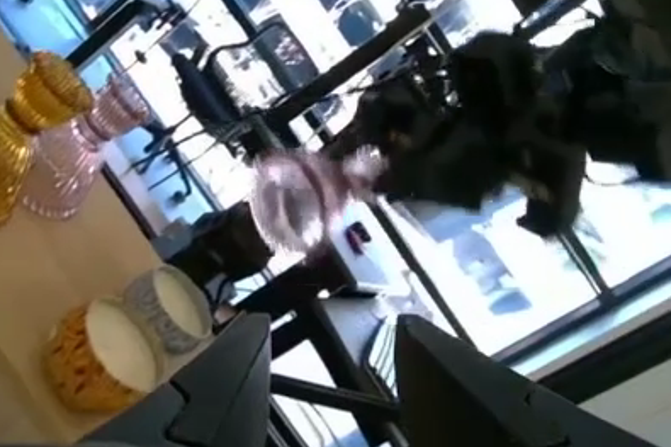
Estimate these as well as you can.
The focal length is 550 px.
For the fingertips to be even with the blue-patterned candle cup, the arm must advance 23 cm.
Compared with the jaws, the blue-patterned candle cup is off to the left.
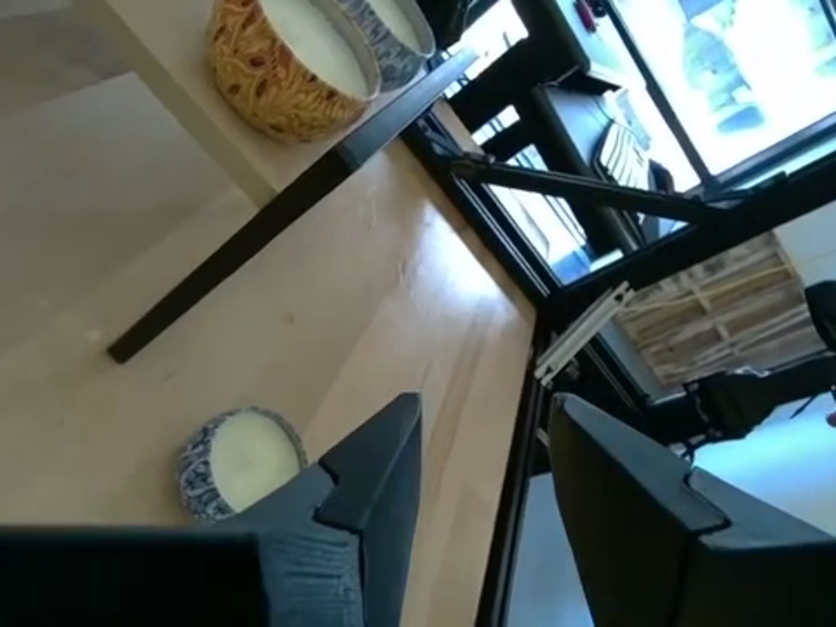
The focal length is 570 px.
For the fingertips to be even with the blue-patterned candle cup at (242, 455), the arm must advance 14 cm.
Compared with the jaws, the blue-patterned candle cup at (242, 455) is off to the left.
